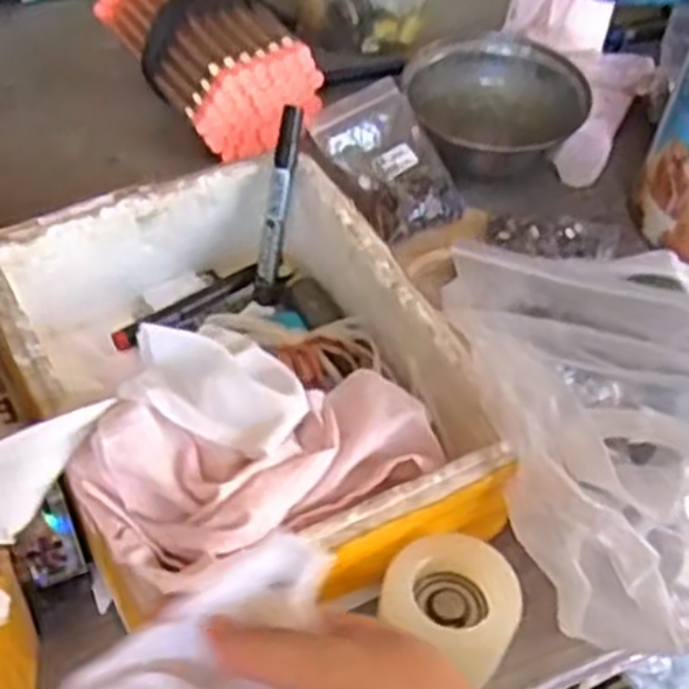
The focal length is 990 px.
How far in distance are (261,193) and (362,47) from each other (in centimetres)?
29.5

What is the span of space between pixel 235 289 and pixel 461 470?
230 millimetres

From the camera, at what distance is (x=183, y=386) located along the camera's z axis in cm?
51.3

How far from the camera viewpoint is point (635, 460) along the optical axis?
52.7 centimetres

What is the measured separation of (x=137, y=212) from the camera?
62.8 cm

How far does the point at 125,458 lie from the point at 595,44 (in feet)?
1.932

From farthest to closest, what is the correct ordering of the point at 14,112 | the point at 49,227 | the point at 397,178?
1. the point at 14,112
2. the point at 397,178
3. the point at 49,227

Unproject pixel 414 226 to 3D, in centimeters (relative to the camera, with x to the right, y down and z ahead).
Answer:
(5.2, -8.8, 75.8)

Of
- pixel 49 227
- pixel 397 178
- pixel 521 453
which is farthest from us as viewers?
pixel 397 178

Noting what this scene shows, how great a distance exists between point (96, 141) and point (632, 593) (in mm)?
558

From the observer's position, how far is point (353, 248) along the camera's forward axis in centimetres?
62.5

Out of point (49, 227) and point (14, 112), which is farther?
point (14, 112)

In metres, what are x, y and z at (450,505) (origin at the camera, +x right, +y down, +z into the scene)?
(0.055, 0.083, 0.512)

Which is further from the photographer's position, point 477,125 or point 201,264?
point 477,125

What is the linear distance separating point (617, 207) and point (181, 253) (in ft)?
1.145

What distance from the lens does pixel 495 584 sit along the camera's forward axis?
50.8 cm

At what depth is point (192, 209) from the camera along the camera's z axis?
648mm

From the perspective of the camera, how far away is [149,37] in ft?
2.704

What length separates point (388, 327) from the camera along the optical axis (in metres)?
0.619

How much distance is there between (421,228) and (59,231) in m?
0.280

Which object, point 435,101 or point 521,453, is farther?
point 435,101

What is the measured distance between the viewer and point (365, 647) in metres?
0.272

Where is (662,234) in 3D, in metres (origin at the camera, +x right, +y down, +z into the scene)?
(0.236, -0.081, 0.768)
